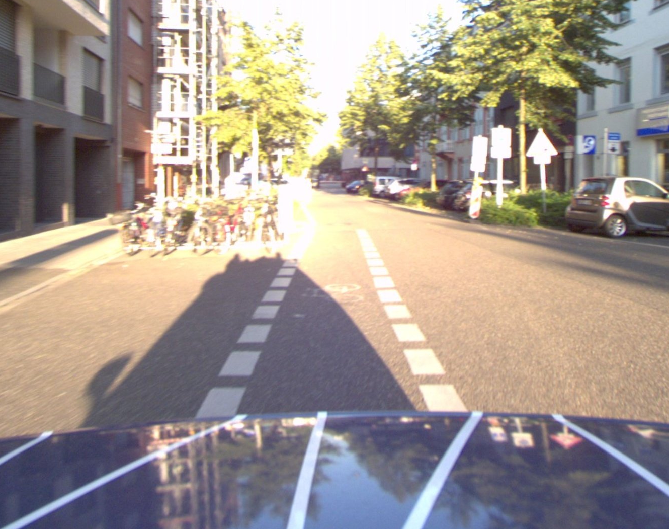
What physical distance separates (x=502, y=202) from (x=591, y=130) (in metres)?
7.78

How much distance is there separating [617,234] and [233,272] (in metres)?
9.38

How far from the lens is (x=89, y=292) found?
6.72 meters

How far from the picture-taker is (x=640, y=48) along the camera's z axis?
1696 centimetres

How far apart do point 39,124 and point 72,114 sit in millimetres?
1888

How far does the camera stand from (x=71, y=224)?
1331 cm

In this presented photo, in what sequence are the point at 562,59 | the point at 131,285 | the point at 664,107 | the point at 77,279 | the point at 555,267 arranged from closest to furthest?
the point at 131,285 → the point at 77,279 → the point at 555,267 → the point at 562,59 → the point at 664,107

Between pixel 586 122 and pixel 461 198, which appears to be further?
pixel 586 122

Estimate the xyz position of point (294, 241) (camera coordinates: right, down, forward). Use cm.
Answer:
(-103, -64, 1166)

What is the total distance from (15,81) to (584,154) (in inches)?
813

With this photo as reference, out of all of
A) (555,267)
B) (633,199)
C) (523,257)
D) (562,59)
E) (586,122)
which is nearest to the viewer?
(555,267)

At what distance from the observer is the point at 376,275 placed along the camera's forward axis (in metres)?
7.69

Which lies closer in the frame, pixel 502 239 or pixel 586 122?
pixel 502 239

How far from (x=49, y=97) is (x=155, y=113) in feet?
28.2

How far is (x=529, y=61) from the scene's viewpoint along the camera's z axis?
14683 mm

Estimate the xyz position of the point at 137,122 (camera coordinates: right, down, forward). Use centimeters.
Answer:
(-838, -599, 1844)

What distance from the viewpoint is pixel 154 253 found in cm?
930

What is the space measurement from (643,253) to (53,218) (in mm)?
14926

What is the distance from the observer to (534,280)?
7184mm

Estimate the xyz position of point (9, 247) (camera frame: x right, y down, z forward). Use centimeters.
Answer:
(-731, -40, 1019)

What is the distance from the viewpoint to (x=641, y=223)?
454 inches

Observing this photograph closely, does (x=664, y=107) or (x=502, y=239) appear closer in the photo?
(x=502, y=239)

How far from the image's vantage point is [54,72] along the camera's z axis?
40.1 ft
